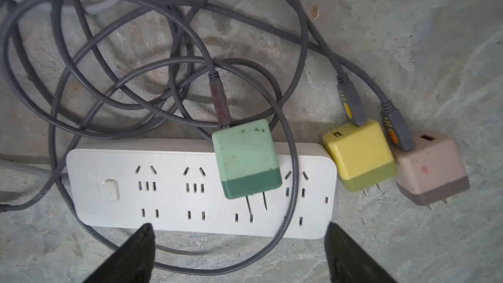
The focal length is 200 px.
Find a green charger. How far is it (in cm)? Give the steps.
Pixel: (248, 165)
Endpoints: (218, 166), (275, 152)
Span in the image = √((275 - 218)² + (166 - 152)²) = 59 px
True span ≈ 4.1 cm
Depth = focal length × true span / span in the image = 200 × 4.1 / 59 = 13.9 cm
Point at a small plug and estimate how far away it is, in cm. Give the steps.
Pixel: (351, 100)
Endpoints: (340, 75), (361, 125)
Span in the image = √((361 - 340)² + (125 - 75)²) = 54 px
True span ≈ 4.2 cm
Depth = focal length × true span / span in the image = 200 × 4.2 / 54 = 15.6 cm
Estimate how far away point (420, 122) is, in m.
0.180
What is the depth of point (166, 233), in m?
0.223
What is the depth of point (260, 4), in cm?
16.8
